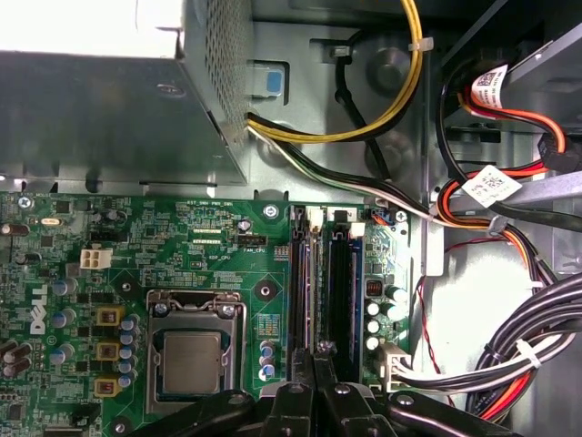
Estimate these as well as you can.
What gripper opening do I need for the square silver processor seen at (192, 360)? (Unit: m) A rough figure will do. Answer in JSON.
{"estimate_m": 0.03}
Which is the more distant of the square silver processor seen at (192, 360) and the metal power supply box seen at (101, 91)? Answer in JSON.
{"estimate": "square silver processor"}
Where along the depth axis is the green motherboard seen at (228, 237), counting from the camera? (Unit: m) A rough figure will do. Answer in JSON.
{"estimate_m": 0.20}
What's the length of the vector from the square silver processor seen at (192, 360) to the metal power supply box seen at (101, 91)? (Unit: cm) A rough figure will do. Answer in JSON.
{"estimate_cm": 15}
